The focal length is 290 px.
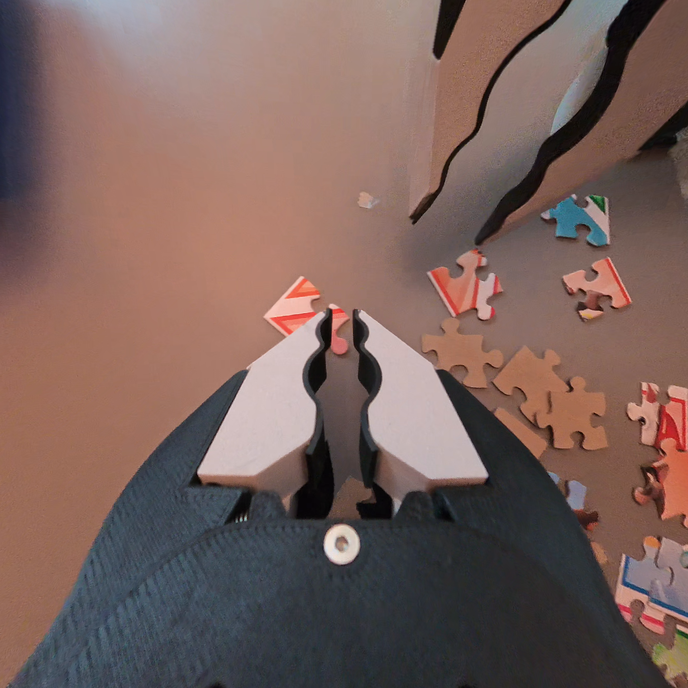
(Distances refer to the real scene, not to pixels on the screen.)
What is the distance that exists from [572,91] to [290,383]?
172 millimetres

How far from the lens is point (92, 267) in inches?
6.35

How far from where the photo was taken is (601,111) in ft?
0.31

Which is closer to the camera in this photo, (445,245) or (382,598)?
(382,598)

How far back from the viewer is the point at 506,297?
18.6 centimetres

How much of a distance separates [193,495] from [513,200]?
0.513 ft

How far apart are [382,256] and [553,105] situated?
6.93 inches

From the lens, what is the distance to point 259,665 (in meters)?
0.04

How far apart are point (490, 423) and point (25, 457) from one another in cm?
21.4

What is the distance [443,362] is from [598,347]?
4.19 inches

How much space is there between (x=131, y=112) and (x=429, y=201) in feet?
0.62

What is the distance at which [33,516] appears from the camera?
143mm

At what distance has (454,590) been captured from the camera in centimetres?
4.4

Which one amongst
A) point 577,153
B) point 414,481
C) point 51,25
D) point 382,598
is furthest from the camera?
point 51,25

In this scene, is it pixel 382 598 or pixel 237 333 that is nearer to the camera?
pixel 382 598

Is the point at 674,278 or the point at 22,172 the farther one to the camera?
the point at 674,278

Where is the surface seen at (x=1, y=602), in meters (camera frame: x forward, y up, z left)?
(0.137, -0.123, 0.163)

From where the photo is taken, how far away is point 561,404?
6.98 inches

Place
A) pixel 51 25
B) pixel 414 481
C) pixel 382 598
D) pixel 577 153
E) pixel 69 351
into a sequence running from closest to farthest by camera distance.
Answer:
1. pixel 382 598
2. pixel 414 481
3. pixel 577 153
4. pixel 69 351
5. pixel 51 25

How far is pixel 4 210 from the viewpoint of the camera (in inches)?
6.29

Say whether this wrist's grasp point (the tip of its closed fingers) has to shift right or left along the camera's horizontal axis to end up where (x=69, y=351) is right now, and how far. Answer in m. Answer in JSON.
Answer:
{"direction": "left", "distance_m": 0.147}

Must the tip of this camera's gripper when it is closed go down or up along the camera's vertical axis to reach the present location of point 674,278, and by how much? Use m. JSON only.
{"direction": "up", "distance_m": 0.030}

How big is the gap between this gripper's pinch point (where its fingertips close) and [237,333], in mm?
63

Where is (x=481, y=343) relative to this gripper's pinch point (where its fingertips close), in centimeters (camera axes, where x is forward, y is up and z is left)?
(2.8, -1.5, -8.5)

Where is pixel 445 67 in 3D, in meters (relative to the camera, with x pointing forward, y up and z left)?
(0.095, 0.091, -0.033)

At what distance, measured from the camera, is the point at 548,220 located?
19.6 centimetres

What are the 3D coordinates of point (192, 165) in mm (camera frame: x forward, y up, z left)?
(175, 108, 92)
